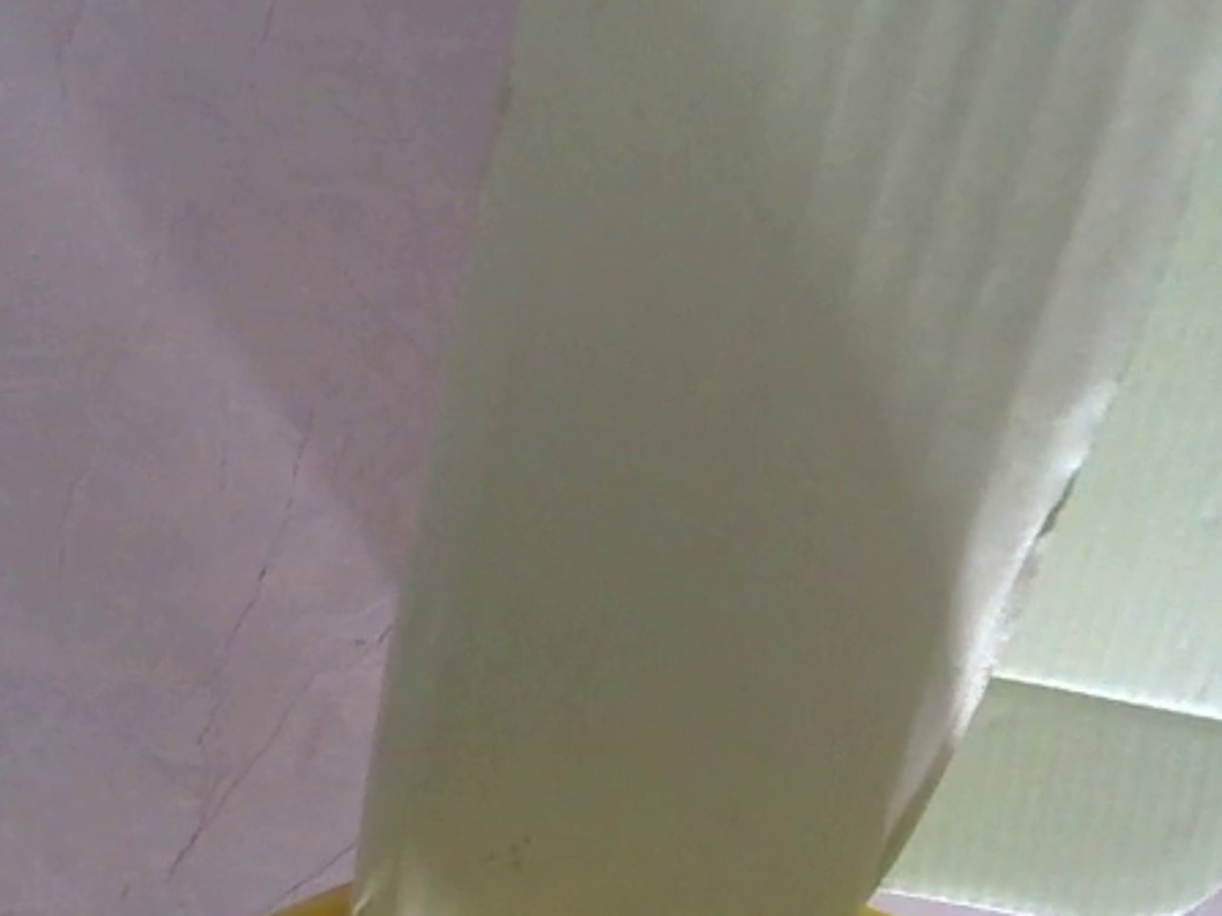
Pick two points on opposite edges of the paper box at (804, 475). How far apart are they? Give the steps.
Actual size: about 3.5 cm
Endpoints: (446, 404), (1043, 523)
Size in the image = sqrt((1043 - 446)^2 + (523 - 404)^2) = 609 px
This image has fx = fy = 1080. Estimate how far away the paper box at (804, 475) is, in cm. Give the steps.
Depth = focal length * actual size / size in the image = 1080 * 3.5 / 609 = 6.2 cm
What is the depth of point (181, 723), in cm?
18.6
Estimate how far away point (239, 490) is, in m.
0.18
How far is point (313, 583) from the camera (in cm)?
17.9
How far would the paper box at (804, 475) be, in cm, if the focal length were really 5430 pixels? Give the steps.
Depth = focal length * actual size / size in the image = 5430 * 3.5 / 609 = 31.2 cm
